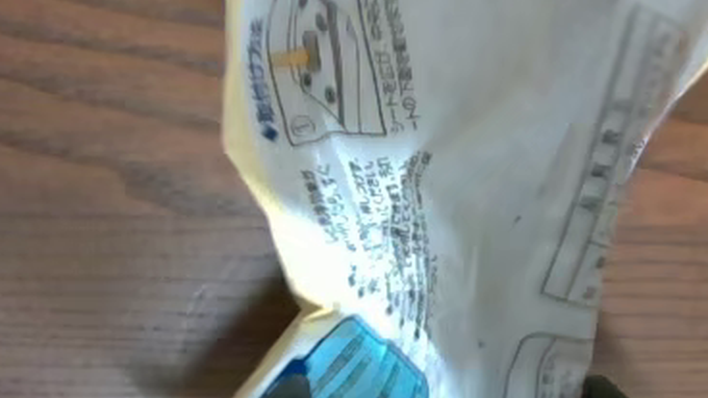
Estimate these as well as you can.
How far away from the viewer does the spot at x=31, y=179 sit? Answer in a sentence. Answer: Seen from the camera, the spot at x=31, y=179 lies at a depth of 16.1 cm.
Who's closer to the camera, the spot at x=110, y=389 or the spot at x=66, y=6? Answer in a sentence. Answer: Between the spot at x=110, y=389 and the spot at x=66, y=6, the lens is nearest to the spot at x=66, y=6.
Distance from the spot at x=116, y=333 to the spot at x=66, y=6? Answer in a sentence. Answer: The spot at x=66, y=6 and the spot at x=116, y=333 are 8.2 cm apart.
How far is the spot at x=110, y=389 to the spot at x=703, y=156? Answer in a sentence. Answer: The distance separating the spot at x=110, y=389 and the spot at x=703, y=156 is roughly 17.1 cm.
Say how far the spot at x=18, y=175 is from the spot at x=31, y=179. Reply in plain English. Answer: Straight-line distance, the spot at x=18, y=175 to the spot at x=31, y=179: 0.3 cm.
